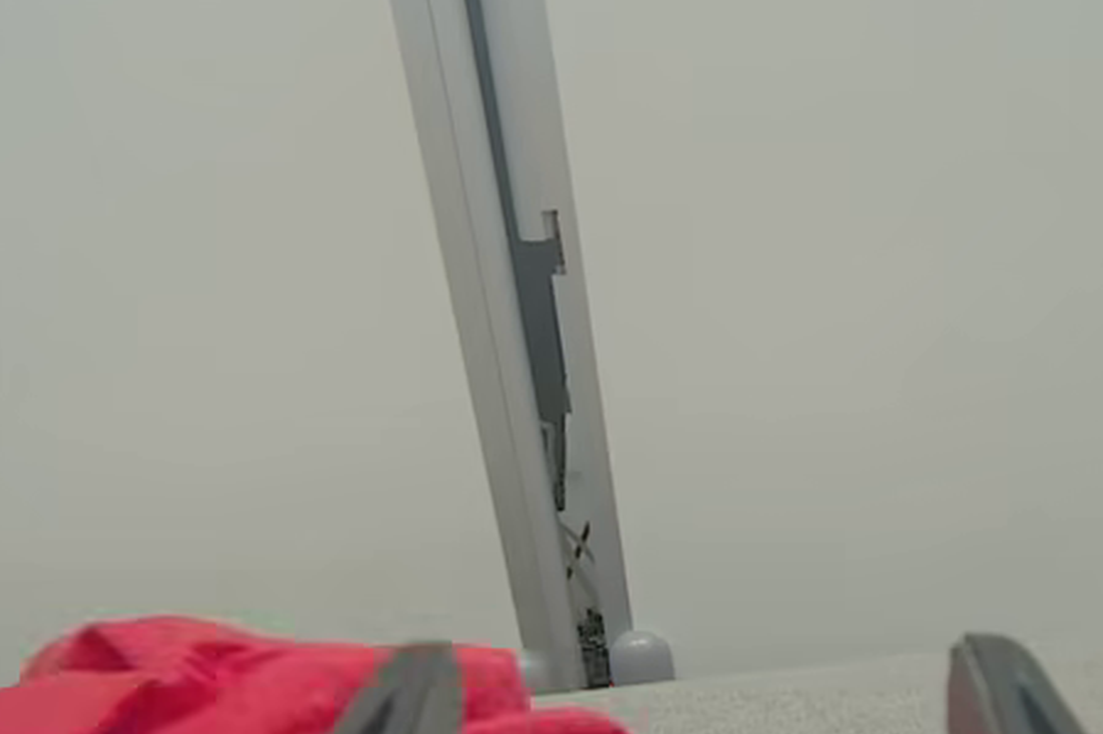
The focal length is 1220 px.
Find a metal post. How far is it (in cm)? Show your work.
Location: (463, 128)
Endpoints: (418, 146), (564, 121)
Size in the image = sqrt((564 - 418)^2 + (146 - 121)^2) = 148 px
Actual size: about 7.8 cm
Distance = focal length * actual size / size in the image = 1220 * 7.8 / 148 = 64.3 cm
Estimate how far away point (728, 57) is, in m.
0.643
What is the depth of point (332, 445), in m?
0.698
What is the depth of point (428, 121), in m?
0.644
